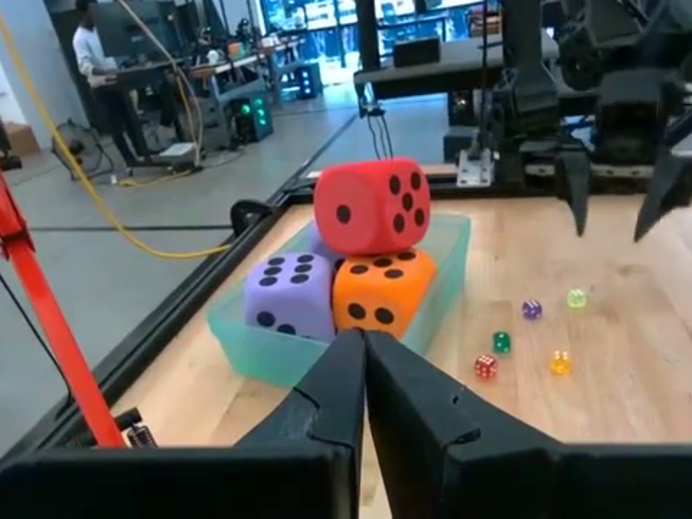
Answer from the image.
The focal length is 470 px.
Which way should the wrist shift in the image, left or right, to go from hovering above the dice at (287, 287) to hovering above the small red die at (485, 365)? Right
Hand placement for shoving the small red die at (485, 365) away from the gripper: left or right side of it, from the camera's view? Left
